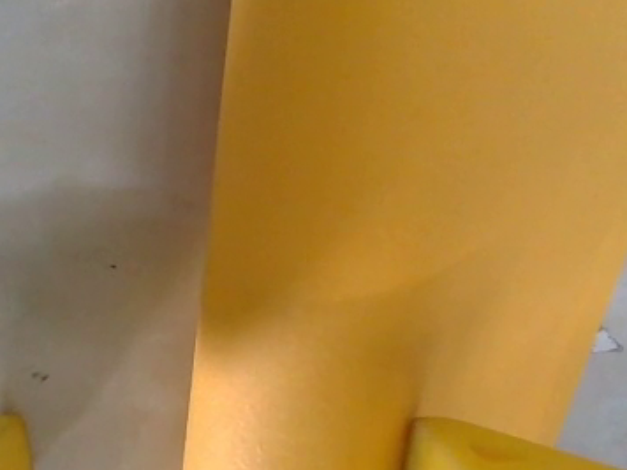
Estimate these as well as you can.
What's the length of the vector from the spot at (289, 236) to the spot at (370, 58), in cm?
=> They're about 2.4 centimeters apart.
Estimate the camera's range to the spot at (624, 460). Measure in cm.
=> Close to 18.1 centimeters.
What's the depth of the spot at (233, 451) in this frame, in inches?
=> 4.0 inches or so.
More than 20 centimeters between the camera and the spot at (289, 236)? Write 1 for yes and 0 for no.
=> 0
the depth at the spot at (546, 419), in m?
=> 0.144 meters.
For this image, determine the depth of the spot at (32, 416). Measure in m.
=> Its depth is about 0.090 meters.
